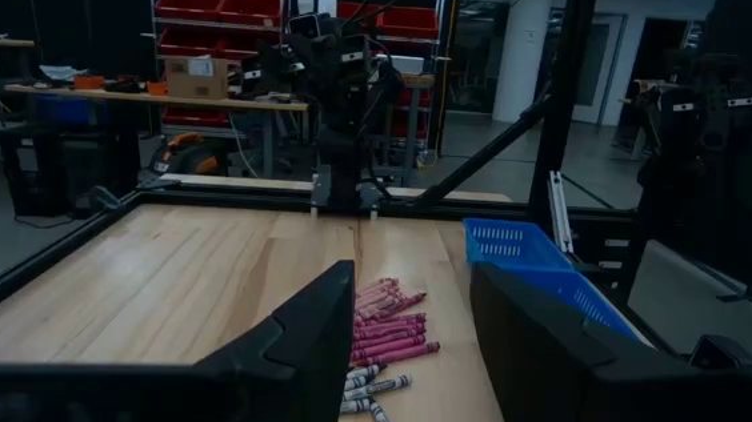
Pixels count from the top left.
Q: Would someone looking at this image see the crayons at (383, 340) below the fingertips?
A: Yes.
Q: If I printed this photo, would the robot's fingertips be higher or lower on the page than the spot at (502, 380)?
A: The robot's fingertips are higher in the photo.
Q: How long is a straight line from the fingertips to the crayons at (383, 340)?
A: Estimated at 353 mm.
